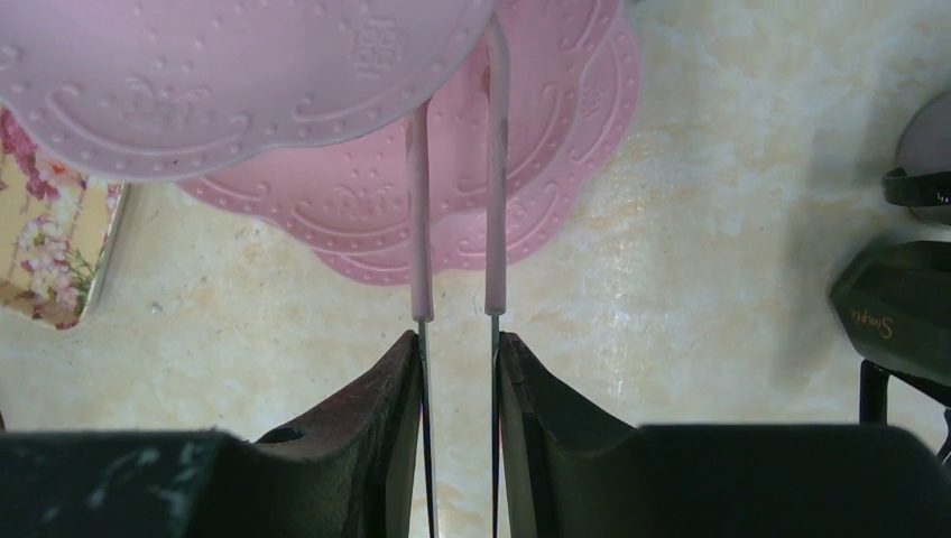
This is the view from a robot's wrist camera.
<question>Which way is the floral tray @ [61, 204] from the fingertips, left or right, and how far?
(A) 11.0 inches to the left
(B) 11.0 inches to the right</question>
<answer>A</answer>
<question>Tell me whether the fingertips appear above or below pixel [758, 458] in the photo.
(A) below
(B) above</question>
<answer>B</answer>
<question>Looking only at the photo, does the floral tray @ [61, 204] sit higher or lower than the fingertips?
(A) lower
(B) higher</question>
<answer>B</answer>
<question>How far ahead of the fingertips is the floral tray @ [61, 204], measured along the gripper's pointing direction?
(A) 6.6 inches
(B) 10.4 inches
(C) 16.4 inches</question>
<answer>A</answer>
